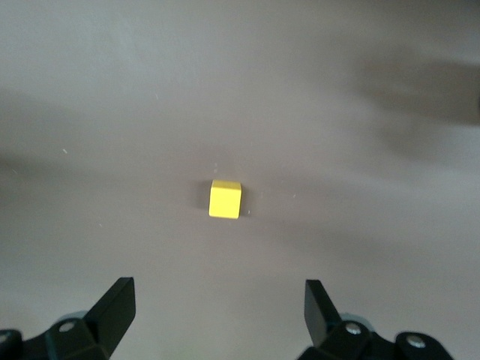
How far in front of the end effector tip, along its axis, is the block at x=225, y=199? 30.9 cm
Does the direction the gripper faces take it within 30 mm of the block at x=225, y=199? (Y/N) Y
